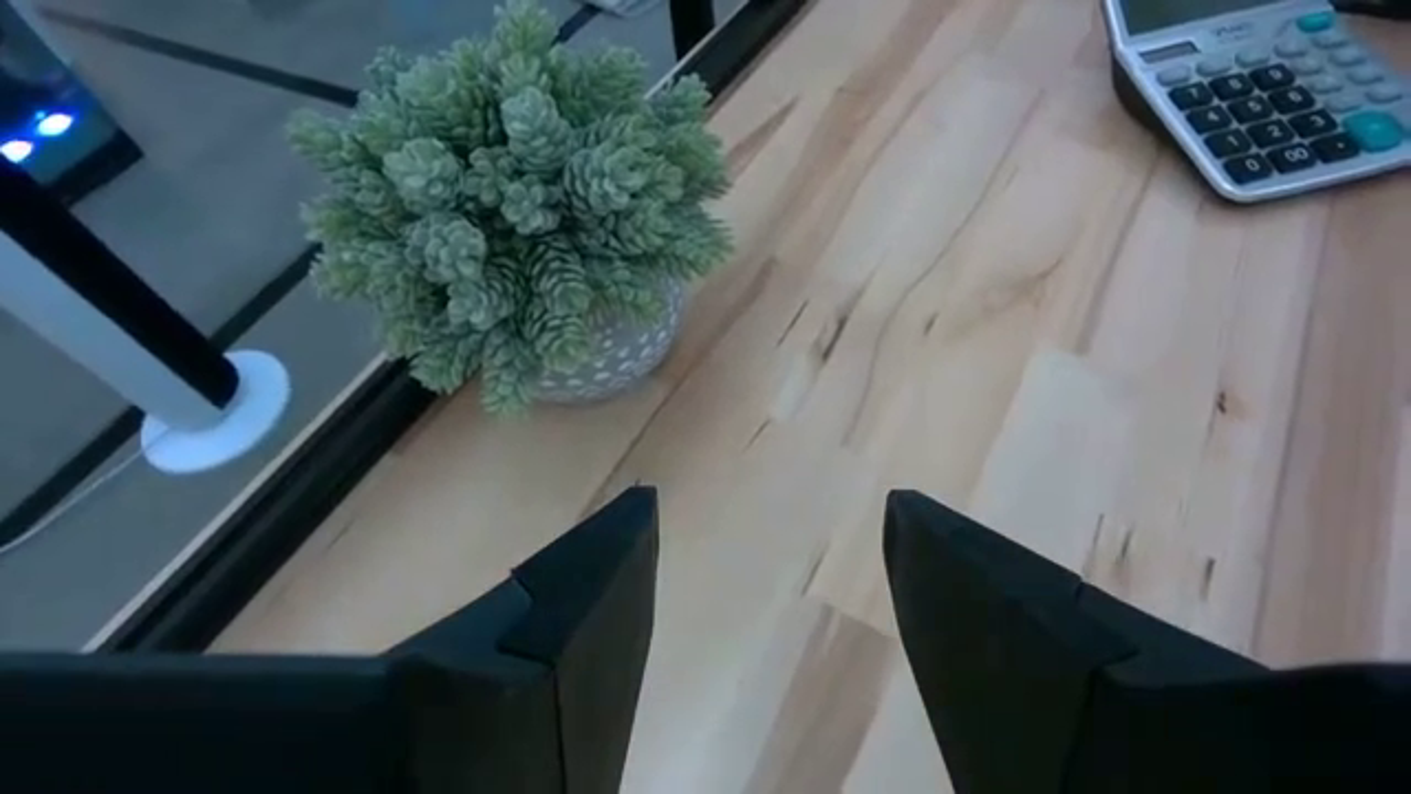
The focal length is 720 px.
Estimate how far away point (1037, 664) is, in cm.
6.5
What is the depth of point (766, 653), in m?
0.25
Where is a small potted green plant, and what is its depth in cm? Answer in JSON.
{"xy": [512, 221], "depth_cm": 22.4}
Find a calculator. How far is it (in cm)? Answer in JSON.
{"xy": [1246, 76], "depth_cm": 36.9}
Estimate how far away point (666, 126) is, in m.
0.26
